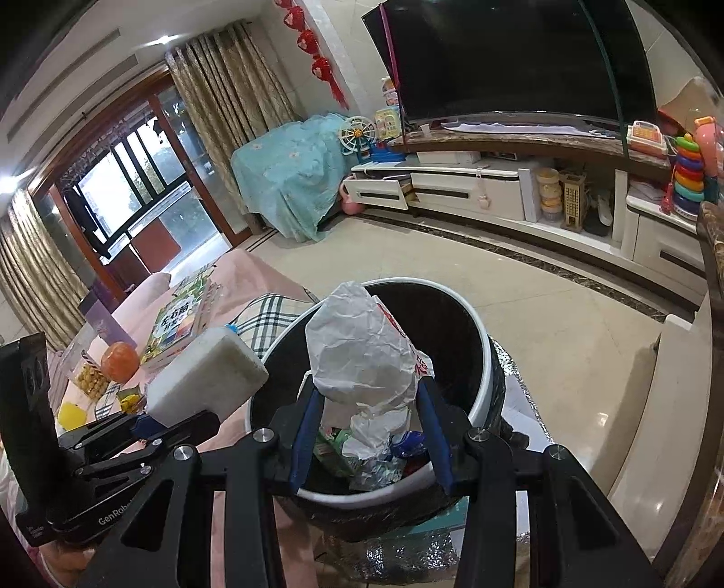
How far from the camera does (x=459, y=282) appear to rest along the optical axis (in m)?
0.99

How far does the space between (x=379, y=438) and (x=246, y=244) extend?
8.669 ft

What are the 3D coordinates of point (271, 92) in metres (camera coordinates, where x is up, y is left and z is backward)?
(2.053, 0.906, -1.908)

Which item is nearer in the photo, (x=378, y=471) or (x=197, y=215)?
(x=378, y=471)

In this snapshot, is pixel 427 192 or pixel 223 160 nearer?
pixel 427 192

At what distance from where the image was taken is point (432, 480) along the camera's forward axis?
4.94 inches

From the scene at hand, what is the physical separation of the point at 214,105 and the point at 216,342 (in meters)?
2.71

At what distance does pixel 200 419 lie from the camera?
141 millimetres

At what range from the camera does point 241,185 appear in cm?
204.7

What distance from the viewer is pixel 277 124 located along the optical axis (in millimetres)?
2107

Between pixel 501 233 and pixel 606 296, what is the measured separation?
53.2 cm

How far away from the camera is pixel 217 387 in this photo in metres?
0.15

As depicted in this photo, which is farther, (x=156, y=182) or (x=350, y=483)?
(x=156, y=182)

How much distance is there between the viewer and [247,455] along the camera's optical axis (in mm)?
66

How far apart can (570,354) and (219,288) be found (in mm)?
862

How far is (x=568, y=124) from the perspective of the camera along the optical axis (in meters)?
0.63

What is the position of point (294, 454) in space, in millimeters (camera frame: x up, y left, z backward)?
(-42, 22, -72)

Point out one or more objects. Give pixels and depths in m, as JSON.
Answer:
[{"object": "crumpled white plastic bag", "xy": [362, 353], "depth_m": 0.114}]
